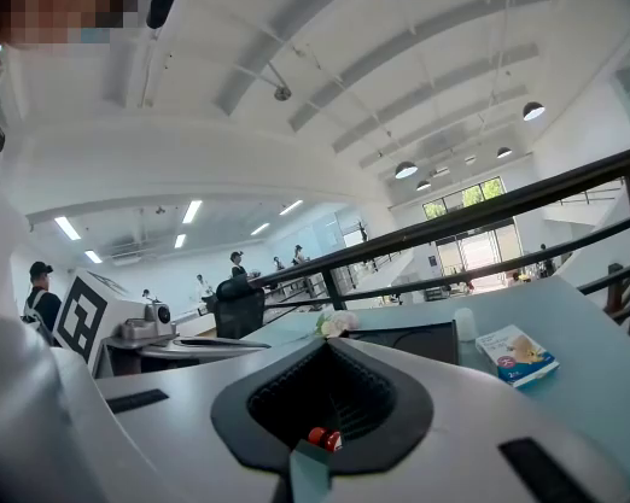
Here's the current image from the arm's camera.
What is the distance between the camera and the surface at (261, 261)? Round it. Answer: ~6.7 m.
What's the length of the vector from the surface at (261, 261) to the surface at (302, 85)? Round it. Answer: ~5.6 m.
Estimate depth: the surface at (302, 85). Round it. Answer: ~2.4 m.
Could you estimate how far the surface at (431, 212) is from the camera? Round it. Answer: ~5.7 m.
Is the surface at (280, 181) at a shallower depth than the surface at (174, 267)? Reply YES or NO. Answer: YES.
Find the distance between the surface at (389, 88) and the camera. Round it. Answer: ~2.7 m.
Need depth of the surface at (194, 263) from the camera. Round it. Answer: ~5.9 m.
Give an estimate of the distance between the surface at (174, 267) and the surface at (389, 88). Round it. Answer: ~7.8 m.
